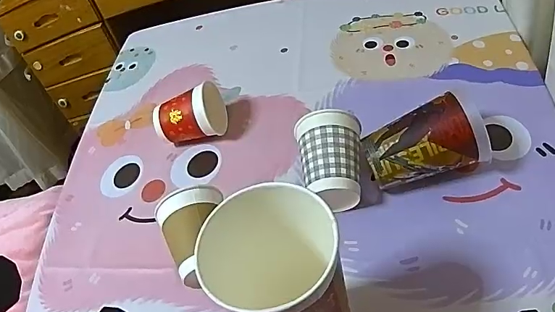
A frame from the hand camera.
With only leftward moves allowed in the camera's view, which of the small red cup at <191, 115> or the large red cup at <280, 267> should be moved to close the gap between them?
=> the large red cup
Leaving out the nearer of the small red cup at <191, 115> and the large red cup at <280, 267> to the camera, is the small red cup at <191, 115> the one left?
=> yes
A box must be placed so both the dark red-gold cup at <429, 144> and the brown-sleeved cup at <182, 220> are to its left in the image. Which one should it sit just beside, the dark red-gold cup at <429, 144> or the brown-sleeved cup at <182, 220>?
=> the dark red-gold cup
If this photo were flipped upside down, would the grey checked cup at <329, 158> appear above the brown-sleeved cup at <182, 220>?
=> no
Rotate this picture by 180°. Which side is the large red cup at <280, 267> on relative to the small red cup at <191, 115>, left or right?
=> left
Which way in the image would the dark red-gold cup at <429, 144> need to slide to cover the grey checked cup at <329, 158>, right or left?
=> left
